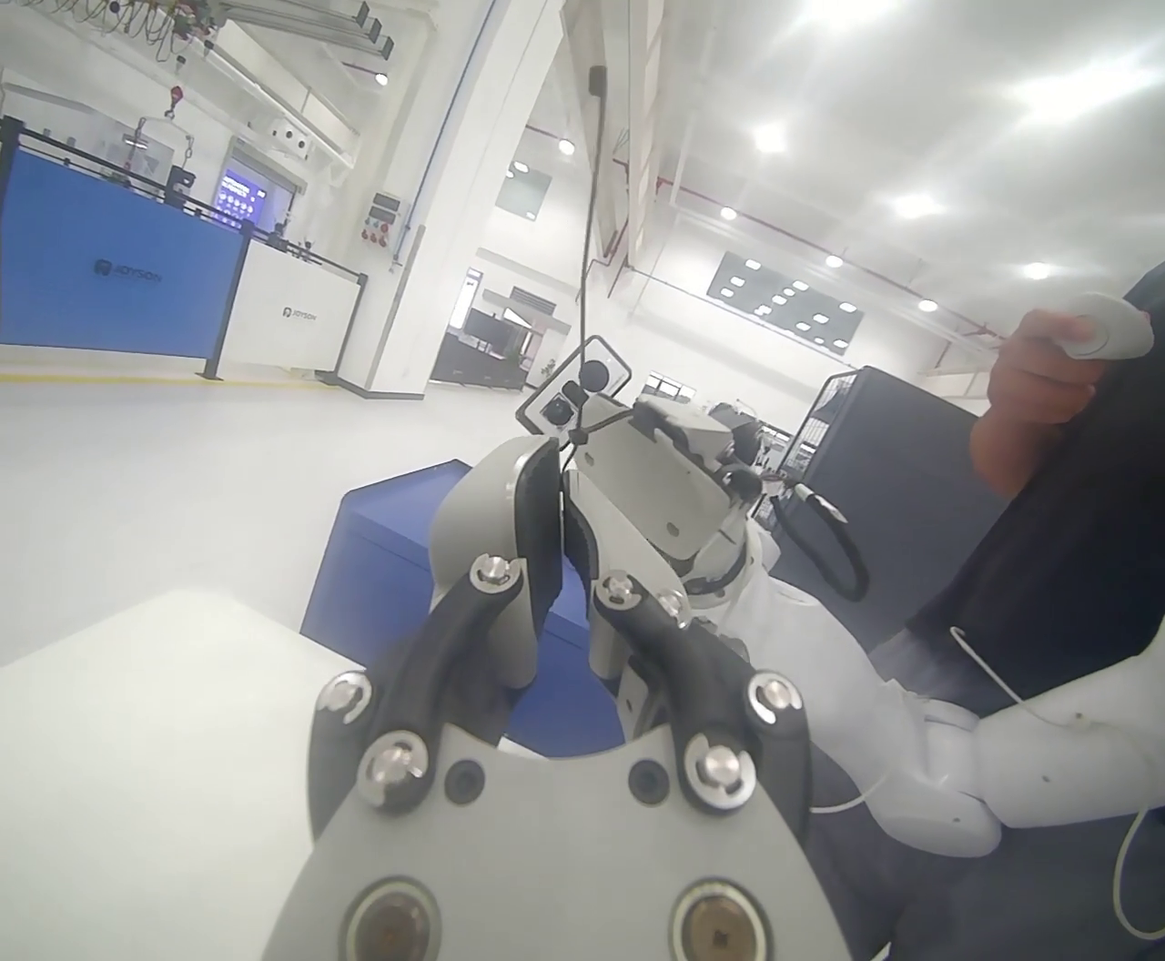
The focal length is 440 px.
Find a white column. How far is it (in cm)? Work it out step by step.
Location: (406, 308)
Endpoints: (389, 166), (492, 206)
Span in the image = √((492 − 389)² + (206 − 166)²) = 110 px
Physical span ≈ 100.8 cm
Distance = focal length × physical span ÷ span in the image = 440 × 100.8 ÷ 110 = 403.2 cm
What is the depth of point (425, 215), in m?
3.747
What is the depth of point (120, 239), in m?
2.201
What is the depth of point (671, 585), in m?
0.095
